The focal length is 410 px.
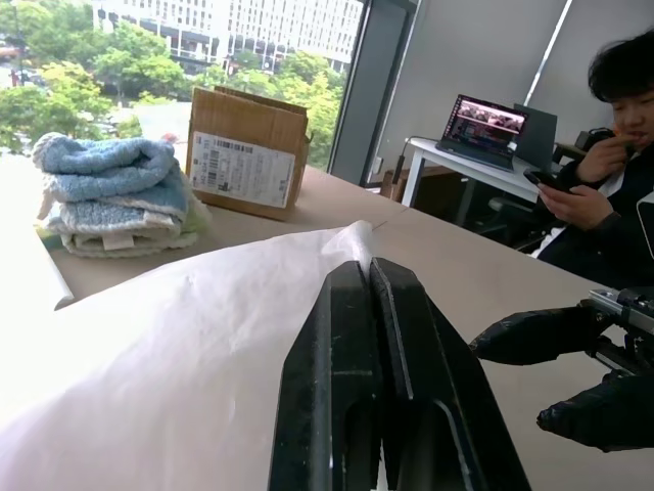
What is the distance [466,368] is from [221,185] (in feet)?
1.504

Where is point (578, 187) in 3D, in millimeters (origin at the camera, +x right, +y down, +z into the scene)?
(550, -129, 872)

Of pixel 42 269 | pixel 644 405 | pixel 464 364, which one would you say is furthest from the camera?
pixel 42 269

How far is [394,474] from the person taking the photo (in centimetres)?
6.0

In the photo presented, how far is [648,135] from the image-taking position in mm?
900

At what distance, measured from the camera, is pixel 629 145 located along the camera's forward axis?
88.2 cm

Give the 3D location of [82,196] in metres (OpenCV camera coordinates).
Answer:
(-0.196, -0.040, 0.319)

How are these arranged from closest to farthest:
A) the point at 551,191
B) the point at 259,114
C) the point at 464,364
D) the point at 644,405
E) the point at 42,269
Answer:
the point at 464,364 → the point at 644,405 → the point at 42,269 → the point at 259,114 → the point at 551,191

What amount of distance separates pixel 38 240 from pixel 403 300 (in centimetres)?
35.1

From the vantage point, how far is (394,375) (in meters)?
0.061

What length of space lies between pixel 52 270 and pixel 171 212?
0.101m

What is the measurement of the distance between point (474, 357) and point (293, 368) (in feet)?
0.095

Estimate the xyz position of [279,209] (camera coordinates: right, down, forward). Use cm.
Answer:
(-5.9, -4.6, 49.6)

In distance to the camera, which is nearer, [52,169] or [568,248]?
[52,169]

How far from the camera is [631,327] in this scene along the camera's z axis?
0.640 ft

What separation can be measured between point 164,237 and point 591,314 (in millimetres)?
322

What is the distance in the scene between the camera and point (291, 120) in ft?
1.509

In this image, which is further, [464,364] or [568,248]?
[568,248]

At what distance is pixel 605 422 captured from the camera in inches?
5.81

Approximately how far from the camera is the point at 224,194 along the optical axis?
0.490 meters

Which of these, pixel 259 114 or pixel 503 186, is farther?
pixel 503 186

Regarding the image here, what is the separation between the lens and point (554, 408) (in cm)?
15.5

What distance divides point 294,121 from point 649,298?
0.370m
